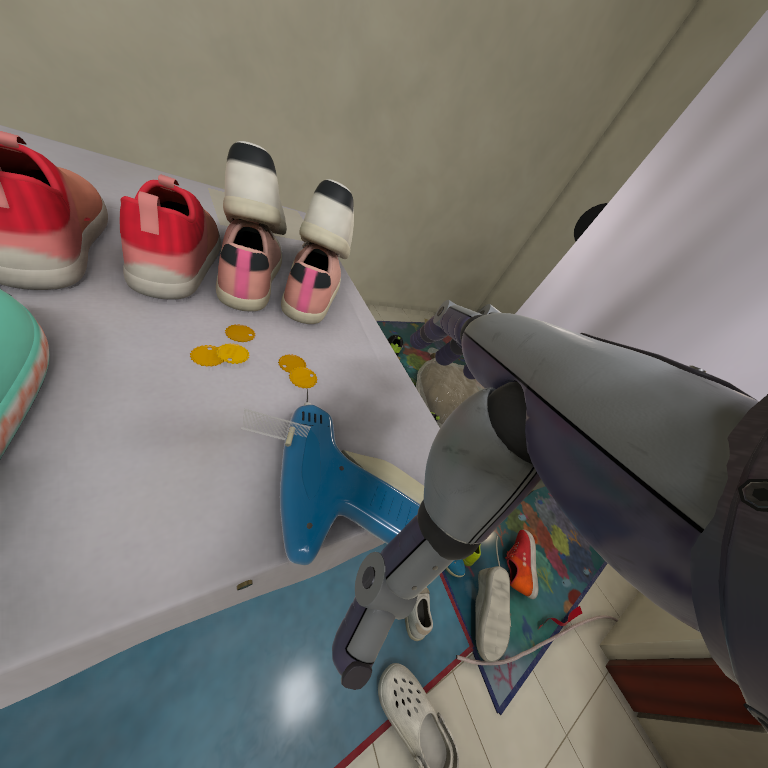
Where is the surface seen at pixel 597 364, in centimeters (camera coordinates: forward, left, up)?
(6.2, -4.8, 0.4)

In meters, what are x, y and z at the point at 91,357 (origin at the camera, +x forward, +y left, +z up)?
(0.223, 0.235, 0.021)

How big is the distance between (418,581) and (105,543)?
0.585 ft

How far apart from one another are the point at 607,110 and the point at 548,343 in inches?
90.08

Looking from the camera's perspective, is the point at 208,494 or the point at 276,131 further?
the point at 276,131

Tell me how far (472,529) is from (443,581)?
3.066 ft

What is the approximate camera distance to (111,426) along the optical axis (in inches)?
7.69

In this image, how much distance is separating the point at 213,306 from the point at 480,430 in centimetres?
33.9

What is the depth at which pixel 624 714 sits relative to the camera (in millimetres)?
785

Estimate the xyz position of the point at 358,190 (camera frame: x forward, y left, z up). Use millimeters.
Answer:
(1281, 118, 894)

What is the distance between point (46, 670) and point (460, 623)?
909 mm

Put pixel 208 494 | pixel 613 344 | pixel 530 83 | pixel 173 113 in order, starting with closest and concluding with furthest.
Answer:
1. pixel 613 344
2. pixel 208 494
3. pixel 173 113
4. pixel 530 83

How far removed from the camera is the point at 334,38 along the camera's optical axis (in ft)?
2.988

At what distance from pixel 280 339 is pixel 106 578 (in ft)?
0.768

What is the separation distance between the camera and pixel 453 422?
8.8cm

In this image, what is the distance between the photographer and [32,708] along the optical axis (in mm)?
454

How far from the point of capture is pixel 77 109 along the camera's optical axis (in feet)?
2.690

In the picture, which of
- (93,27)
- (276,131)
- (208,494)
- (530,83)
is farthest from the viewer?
(530,83)

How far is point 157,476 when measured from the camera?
0.610 feet

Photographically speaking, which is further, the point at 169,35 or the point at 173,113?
the point at 173,113

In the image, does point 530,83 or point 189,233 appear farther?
point 530,83

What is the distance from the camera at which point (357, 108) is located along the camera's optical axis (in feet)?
3.490

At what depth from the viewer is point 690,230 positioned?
51.5 cm
